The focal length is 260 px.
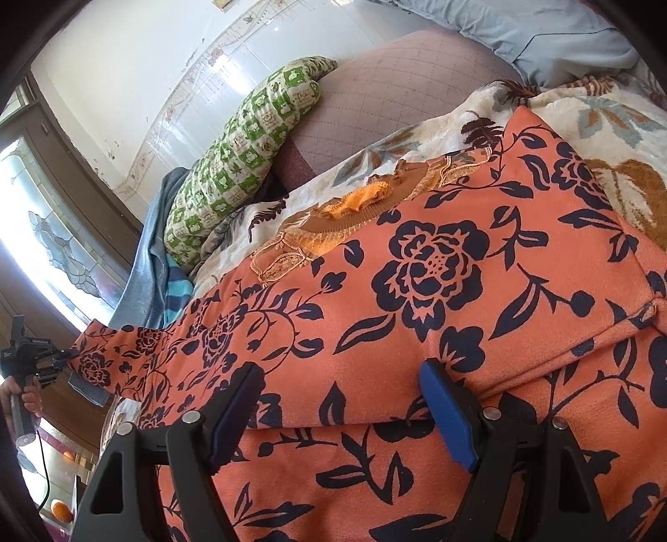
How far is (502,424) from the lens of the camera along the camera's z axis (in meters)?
0.062

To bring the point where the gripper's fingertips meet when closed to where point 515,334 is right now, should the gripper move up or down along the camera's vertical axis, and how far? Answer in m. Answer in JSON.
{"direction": "up", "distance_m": 0.019}

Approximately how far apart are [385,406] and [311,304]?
95 mm

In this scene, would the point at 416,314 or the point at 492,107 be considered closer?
the point at 416,314

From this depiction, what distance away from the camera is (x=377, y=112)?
1.213 ft

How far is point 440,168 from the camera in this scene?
21.4 centimetres

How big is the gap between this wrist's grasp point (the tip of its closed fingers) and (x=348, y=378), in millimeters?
10

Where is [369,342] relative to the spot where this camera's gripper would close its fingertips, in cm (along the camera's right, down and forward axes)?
(1.6, -1.1, 0.5)

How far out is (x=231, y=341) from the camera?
0.208 meters

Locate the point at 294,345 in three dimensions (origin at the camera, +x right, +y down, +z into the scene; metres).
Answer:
(-0.028, 0.034, 0.165)

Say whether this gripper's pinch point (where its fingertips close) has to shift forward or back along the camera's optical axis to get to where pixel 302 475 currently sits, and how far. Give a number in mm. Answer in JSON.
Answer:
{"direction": "back", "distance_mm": 31}

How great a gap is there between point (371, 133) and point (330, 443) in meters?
0.467

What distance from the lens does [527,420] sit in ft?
0.224

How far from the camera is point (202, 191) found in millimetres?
457

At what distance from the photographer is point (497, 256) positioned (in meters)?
0.119

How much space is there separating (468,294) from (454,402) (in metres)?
0.060

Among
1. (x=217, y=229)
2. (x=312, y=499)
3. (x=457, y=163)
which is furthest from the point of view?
(x=217, y=229)

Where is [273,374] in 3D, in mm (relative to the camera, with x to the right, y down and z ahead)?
(-42, 52, 156)

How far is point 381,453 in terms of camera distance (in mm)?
92

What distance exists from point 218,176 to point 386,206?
38.3 centimetres

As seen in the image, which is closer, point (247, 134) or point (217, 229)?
point (247, 134)

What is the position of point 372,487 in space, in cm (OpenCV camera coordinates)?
(1.4, 7.8, 8.1)

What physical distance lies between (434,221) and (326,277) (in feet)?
0.290

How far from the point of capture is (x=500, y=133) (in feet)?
0.666

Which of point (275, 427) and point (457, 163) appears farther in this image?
point (457, 163)

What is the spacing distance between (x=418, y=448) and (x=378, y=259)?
0.396 feet

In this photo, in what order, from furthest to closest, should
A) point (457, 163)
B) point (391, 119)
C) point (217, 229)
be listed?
1. point (217, 229)
2. point (391, 119)
3. point (457, 163)
